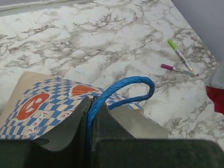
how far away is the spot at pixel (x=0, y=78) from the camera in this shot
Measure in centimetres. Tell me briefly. Looks like 53.4cm.
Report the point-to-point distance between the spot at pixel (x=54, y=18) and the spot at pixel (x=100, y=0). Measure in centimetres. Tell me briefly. 19.6cm or so.
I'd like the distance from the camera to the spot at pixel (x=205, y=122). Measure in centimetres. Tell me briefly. Its depth is about 68.2cm.
